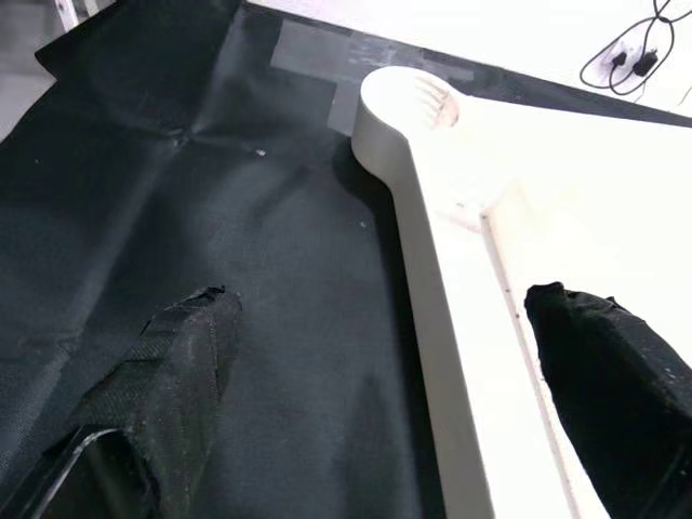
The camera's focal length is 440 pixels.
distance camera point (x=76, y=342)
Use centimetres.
19.2 centimetres
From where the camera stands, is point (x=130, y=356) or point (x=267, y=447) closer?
Point (x=130, y=356)
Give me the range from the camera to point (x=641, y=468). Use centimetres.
6.9 centimetres
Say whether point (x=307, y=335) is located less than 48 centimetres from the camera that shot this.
Yes
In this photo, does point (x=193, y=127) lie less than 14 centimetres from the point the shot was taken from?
No
